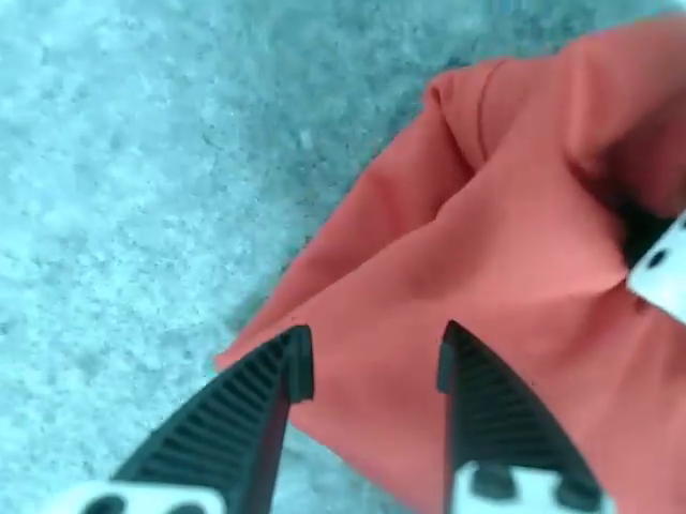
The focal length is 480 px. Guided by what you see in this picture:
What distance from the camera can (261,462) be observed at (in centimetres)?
9.2

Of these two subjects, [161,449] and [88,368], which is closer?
[161,449]

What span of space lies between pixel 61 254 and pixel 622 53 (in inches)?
6.73

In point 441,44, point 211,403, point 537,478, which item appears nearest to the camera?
point 537,478

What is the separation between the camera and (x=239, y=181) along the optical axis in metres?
0.156

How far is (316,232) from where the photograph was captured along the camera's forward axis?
0.525ft

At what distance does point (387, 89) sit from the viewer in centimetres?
14.8

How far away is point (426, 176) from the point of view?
15.2 centimetres

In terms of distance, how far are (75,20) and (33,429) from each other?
0.145m

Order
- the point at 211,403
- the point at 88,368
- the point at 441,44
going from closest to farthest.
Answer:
the point at 211,403 < the point at 441,44 < the point at 88,368

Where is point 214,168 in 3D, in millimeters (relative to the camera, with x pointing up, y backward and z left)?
(29, -155, 41)

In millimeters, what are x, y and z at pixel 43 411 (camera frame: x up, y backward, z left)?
(-57, -179, 110)

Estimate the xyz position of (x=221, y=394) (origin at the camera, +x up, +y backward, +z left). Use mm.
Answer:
(-28, -100, 25)

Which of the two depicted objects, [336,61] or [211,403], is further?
[336,61]

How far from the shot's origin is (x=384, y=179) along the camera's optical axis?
0.501ft

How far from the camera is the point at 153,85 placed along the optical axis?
0.148 m

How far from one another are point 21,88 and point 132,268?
0.064m

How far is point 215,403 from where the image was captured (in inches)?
3.85

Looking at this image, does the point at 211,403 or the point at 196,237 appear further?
the point at 196,237

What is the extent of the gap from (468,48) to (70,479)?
0.687 feet

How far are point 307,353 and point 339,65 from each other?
0.283 ft

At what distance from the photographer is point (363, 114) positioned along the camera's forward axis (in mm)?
150

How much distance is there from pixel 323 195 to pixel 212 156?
0.121ft
